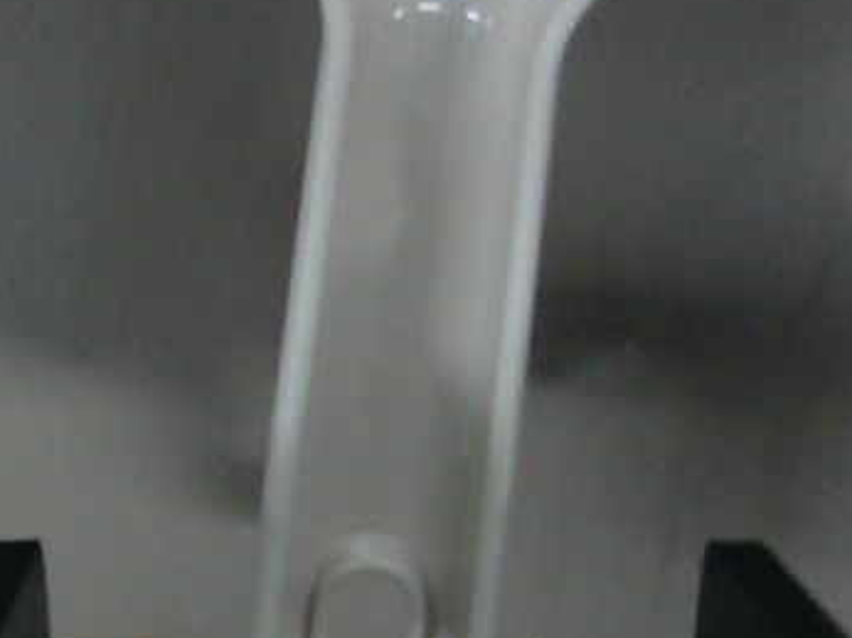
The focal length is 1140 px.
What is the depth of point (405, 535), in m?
0.182
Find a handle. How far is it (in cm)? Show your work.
Position in the image: (405, 343)
Edges: (274, 423), (514, 446)
Size in the image = √((514 - 274)² + (446 - 423)²) = 241 px
Real size ≈ 3.8 cm
Distance = focal length × real size / size in the image = 1140 × 3.8 / 241 = 18.0 cm
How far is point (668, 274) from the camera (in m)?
0.213
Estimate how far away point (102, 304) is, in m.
0.223
